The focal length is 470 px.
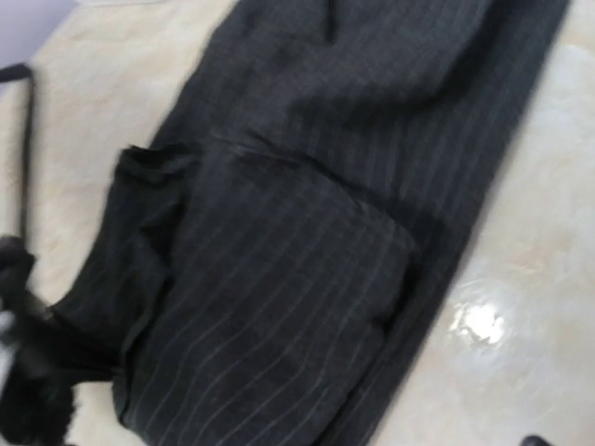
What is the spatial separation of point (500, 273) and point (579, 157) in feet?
0.252

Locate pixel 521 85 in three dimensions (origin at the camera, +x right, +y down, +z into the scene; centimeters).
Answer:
(13.3, -8.0, 25.5)

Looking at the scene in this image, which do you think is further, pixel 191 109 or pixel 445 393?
pixel 191 109

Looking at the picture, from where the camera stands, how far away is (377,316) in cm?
23.0

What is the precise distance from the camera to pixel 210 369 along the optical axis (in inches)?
9.67

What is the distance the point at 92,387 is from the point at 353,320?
0.640ft

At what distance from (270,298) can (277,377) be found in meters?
0.045

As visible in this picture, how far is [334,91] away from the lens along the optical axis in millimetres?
285

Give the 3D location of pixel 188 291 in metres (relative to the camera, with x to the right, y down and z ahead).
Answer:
(-0.063, 0.041, 0.280)

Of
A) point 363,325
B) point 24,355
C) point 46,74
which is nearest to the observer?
point 24,355

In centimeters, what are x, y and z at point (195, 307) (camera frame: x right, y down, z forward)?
(-5.7, 4.9, 27.1)

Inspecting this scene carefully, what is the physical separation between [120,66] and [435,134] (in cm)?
36.8

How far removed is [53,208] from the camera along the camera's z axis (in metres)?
0.423

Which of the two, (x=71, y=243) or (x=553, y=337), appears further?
(x=71, y=243)

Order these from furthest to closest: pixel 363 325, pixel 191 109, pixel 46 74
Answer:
pixel 46 74 > pixel 191 109 > pixel 363 325

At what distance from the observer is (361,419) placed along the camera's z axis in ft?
0.706

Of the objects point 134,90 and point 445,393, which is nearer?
point 445,393

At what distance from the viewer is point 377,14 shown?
30.6 cm

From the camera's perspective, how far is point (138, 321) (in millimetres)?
291

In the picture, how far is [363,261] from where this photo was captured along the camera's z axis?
249 millimetres

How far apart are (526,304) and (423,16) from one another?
0.628 feet

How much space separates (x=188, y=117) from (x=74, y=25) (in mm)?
385

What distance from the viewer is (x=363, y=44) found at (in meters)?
0.301
